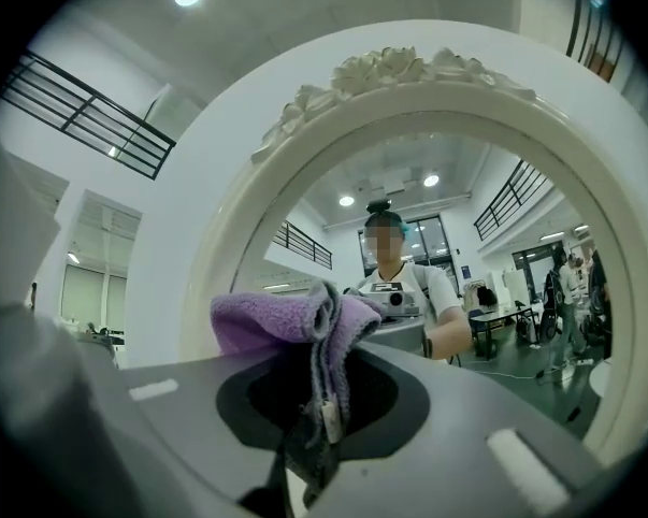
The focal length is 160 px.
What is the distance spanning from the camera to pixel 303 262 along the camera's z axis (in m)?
4.623

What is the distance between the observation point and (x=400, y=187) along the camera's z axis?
184.03 inches

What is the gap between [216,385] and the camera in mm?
46

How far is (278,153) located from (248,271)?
0.134 meters

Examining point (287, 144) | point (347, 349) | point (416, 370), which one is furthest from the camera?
point (287, 144)

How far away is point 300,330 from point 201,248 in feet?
0.514

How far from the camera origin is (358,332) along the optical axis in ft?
0.279

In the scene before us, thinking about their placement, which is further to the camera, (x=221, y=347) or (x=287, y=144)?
(x=287, y=144)

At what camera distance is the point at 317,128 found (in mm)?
138

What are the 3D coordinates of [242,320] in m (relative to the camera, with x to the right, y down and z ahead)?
(-0.051, 0.038, 0.092)

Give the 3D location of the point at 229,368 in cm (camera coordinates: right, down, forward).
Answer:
(-4.2, 4.8, 5.9)

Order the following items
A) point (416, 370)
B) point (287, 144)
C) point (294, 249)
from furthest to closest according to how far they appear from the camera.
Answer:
point (294, 249) → point (287, 144) → point (416, 370)

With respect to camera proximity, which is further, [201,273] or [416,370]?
[201,273]

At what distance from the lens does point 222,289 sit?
160 mm

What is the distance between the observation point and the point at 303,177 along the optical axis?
0.170 meters

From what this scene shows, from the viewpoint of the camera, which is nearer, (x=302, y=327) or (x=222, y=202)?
(x=302, y=327)

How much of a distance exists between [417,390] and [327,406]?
54mm

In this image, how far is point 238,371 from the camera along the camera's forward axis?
0.058m

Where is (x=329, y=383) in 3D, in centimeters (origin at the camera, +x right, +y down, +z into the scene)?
(0.3, 7.1, 7.9)

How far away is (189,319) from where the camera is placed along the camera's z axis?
152 millimetres

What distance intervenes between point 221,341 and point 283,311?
0.205 feet

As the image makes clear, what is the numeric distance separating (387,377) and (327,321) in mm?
40

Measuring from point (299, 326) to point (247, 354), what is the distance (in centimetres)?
3.3
